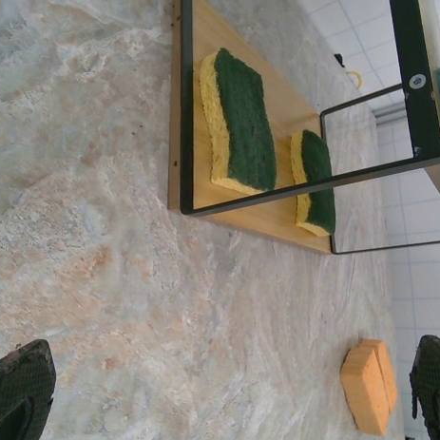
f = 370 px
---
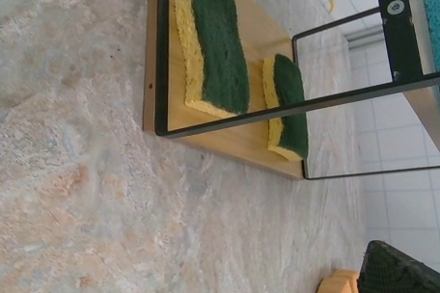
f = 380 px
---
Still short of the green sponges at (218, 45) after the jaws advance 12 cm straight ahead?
Yes

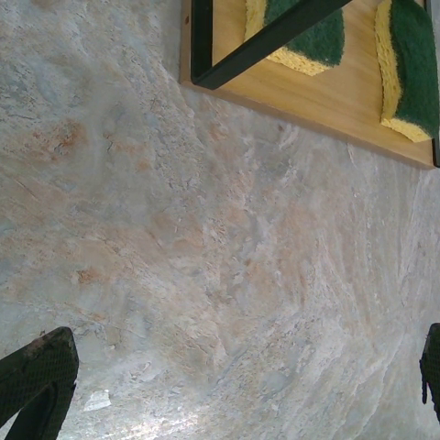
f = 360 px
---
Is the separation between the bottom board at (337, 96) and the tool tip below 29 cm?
Yes

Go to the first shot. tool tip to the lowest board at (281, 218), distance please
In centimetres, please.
30.2 cm

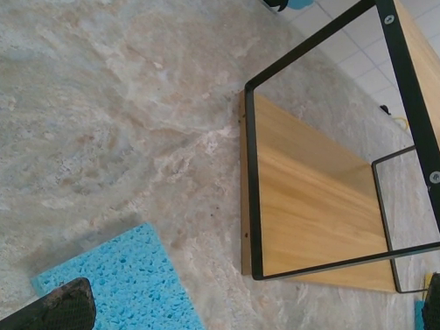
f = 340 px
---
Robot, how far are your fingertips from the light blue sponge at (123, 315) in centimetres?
14.2 cm

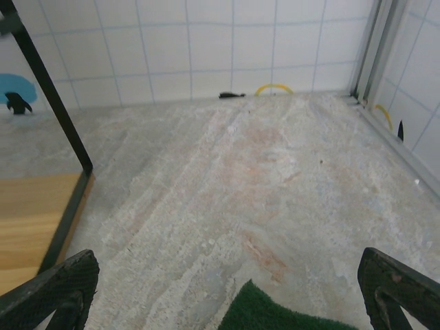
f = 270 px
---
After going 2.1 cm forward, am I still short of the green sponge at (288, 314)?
Yes

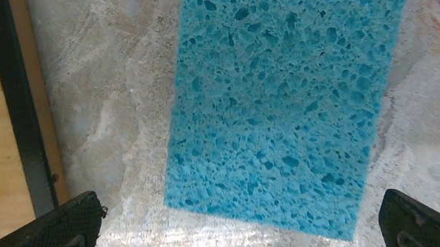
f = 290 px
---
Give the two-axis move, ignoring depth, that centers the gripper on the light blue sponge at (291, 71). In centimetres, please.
Right: 2.0 cm / up: 3.2 cm

